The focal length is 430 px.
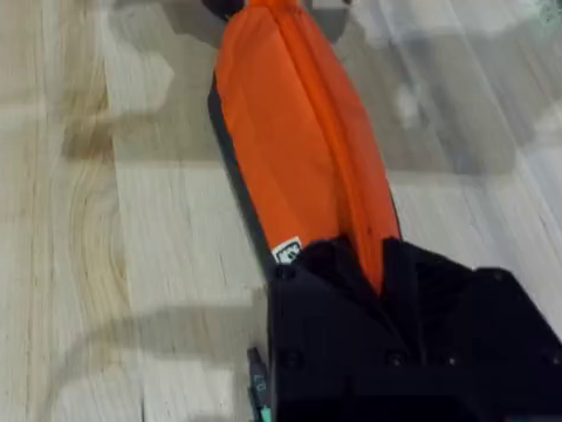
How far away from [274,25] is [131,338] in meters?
0.20

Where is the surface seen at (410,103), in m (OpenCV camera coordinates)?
(0.095, -0.079, 0.320)

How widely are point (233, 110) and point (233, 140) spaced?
0.02 meters

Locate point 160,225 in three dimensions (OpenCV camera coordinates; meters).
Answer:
(-0.080, 0.010, 0.281)

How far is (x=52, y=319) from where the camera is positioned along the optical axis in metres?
0.26

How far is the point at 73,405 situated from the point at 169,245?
108mm

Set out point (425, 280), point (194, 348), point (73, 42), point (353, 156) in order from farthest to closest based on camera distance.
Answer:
point (73, 42)
point (194, 348)
point (353, 156)
point (425, 280)

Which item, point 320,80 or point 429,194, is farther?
point 429,194

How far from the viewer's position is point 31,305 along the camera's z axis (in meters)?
0.26

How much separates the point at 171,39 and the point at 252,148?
17.0cm

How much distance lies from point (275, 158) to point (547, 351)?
0.13m

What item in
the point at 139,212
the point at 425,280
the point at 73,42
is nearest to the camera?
the point at 425,280

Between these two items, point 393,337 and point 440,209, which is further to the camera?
point 440,209

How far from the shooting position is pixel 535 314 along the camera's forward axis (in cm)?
14.5

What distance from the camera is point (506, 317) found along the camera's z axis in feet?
0.47

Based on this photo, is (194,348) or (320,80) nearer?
(320,80)

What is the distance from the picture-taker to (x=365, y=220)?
18.4 centimetres

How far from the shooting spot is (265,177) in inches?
8.59

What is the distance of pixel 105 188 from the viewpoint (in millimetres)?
290

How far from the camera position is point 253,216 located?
0.28 meters

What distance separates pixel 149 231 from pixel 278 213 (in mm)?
108

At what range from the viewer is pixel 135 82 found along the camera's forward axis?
0.32 metres

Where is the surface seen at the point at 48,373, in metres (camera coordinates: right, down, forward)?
(-0.138, 0.097, 0.247)
